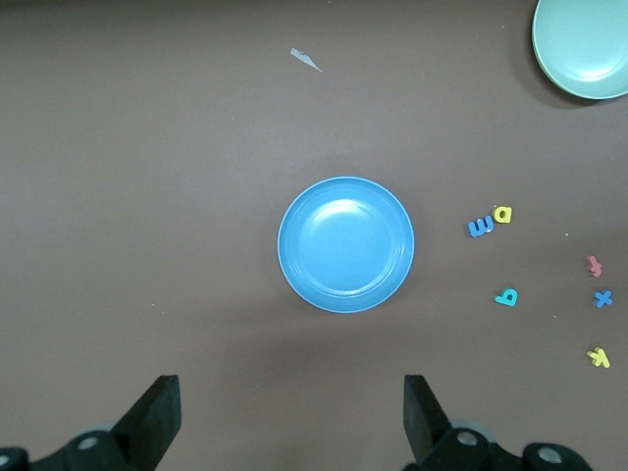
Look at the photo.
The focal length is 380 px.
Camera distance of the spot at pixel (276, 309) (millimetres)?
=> Looks like 578 millimetres.
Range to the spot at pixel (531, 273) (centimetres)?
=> Estimated at 58.3 centimetres.
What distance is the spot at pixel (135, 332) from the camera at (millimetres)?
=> Its depth is about 575 millimetres.
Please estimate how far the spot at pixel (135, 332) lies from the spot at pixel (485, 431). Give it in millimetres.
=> Around 565 millimetres.
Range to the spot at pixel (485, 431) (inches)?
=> 23.4 inches, roughly.
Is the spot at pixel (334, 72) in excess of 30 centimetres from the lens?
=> yep
